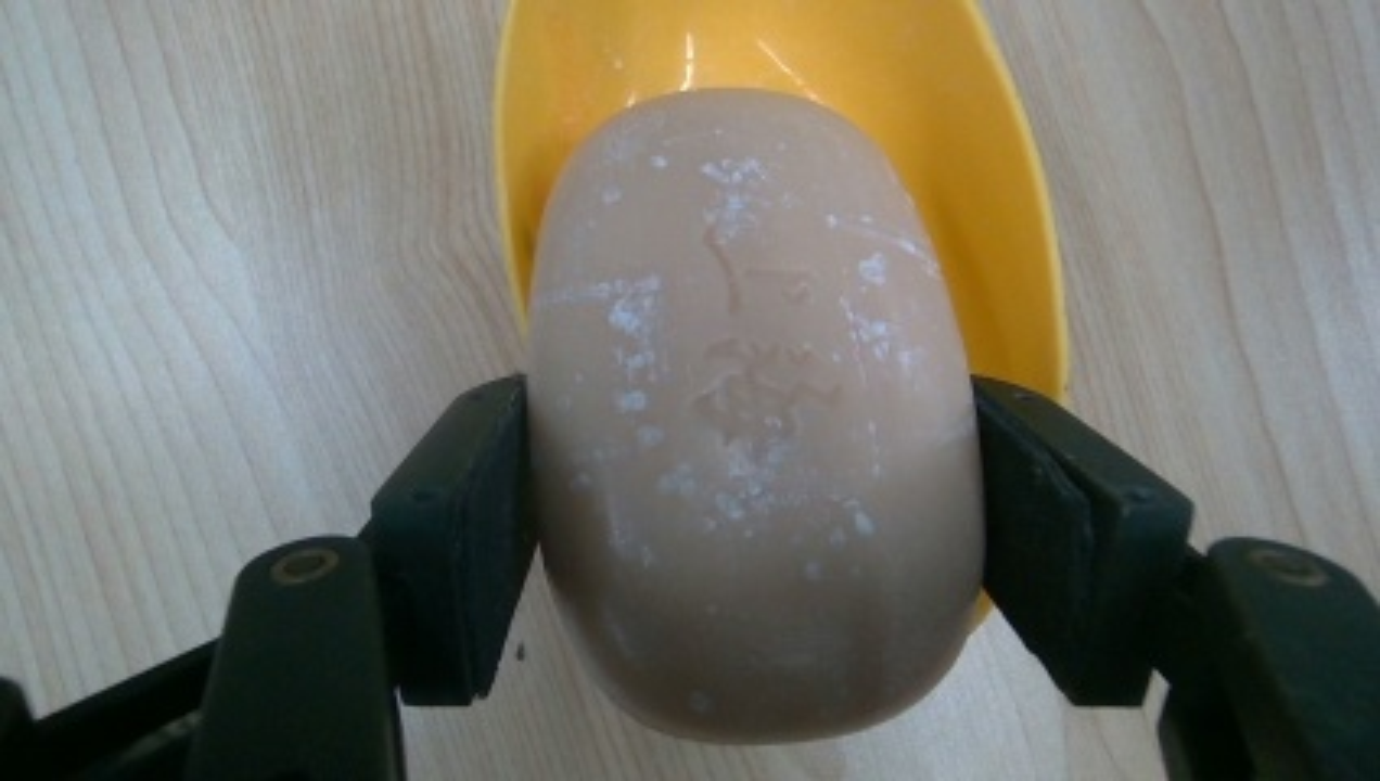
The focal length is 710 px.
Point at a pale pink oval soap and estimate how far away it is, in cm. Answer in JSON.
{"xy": [753, 431], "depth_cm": 7.4}
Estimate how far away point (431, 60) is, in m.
0.158
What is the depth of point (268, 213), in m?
0.159
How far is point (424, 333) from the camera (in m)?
0.155
